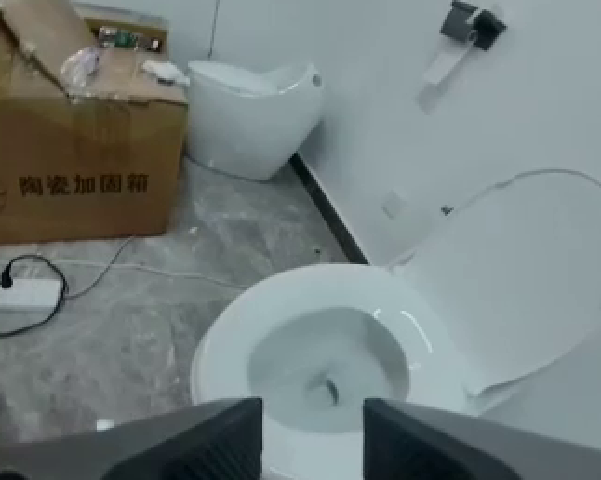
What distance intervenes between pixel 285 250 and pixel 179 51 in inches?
51.97

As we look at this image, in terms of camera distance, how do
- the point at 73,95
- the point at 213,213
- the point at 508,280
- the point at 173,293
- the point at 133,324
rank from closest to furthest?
the point at 508,280, the point at 73,95, the point at 133,324, the point at 173,293, the point at 213,213

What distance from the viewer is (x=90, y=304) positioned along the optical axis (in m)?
0.656

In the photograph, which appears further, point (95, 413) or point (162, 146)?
point (162, 146)

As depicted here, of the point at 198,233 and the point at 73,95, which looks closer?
the point at 73,95

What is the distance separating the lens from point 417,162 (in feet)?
3.318

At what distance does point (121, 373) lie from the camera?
22.72 inches

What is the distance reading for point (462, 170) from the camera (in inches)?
33.74

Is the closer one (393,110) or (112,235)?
(112,235)

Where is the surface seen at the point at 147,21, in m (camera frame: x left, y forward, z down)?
(0.647, 0.959, -0.942)

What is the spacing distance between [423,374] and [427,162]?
2.617ft

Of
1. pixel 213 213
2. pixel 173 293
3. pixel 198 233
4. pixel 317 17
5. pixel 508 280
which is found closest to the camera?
pixel 508 280

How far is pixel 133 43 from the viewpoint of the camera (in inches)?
34.67

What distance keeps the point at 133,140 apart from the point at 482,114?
1.047 metres

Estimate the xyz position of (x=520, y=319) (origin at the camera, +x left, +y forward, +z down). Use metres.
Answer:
(-0.401, 0.421, 0.139)

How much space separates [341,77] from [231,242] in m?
1.054

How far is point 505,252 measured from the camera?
468mm

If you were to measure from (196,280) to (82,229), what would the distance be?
0.395m

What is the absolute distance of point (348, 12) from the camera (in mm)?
1324

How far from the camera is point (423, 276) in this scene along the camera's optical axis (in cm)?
57.6

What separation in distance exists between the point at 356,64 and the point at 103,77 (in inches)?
44.93

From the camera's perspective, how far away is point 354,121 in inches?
51.45

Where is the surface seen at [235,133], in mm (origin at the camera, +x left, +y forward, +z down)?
(289, 1205, -479)
